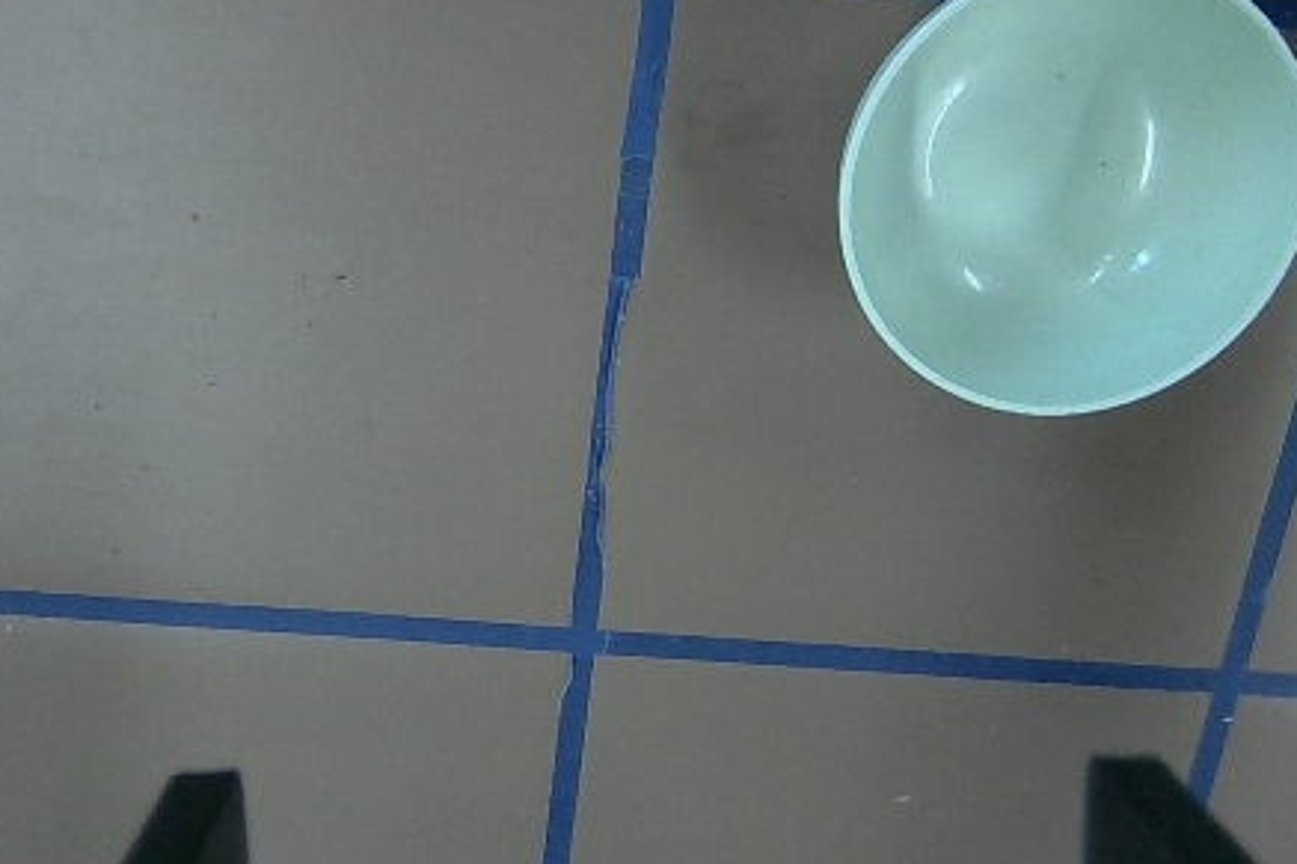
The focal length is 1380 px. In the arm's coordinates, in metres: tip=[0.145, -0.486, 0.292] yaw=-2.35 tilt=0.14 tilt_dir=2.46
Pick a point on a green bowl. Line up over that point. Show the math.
Green bowl: pixel (1078, 164)
Spot straight below the gripper: (578, 243)
Error right in the picture ≈ 0.159 m
Error up in the picture ≈ 0.024 m
Picture right, in the arm's axes = (cos(yaw), sin(yaw)) = (cos(-2.35), sin(-2.35)) = (-0.703, -0.711)
Picture up, in the arm's axes = (-sin(yaw), cos(yaw)) = (0.711, -0.703)
Move = error right × picture right + error up × picture up = 0.159 × (-0.703, -0.711) + 0.024 × (0.711, -0.703) = (-0.095, -0.130) m
Goal = tip + move = (0.145, -0.486) + (-0.095, -0.130) = (0.050, -0.616) m
Distance to move = √((-0.095)² + (-0.130)²) = 0.161 m
Lined up to begin with (within 0.02 m)? 0.161 ≥ 0.02, so no
